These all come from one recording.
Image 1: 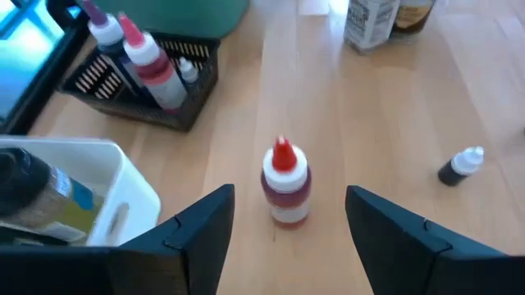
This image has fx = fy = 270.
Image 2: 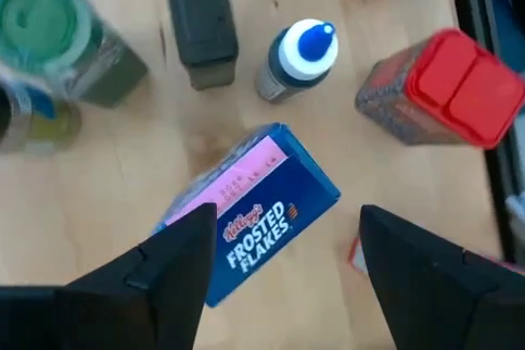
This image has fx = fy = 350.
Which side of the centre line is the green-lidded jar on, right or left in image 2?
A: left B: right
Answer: A: left
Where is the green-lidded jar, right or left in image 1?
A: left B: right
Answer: A: left
